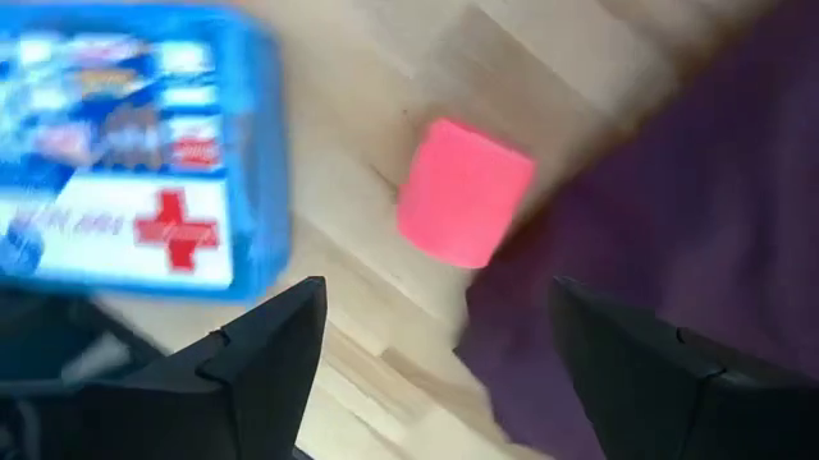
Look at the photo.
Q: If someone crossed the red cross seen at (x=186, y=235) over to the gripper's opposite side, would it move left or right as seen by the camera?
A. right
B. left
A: A
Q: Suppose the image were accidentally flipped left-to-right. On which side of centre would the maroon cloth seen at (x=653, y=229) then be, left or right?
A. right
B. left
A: B
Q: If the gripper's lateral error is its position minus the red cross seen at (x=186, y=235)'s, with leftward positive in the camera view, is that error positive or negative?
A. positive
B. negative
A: B
